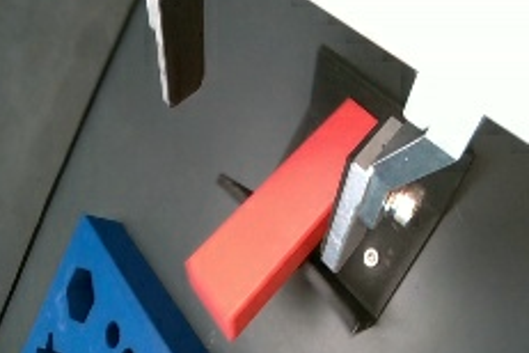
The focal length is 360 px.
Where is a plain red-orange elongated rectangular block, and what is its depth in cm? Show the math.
Pixel: (255, 253)
Edges: (207, 304), (371, 117)
Size in the image = sqrt((371 - 207)**2 + (304 - 117)**2) = 249 px
True size ~ 15.1 cm
Distance from the camera = focal length * true size / size in the image = 360 * 15.1 / 249 = 21.8 cm
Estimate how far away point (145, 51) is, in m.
0.412
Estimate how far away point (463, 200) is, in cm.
24.4
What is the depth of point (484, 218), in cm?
23.7
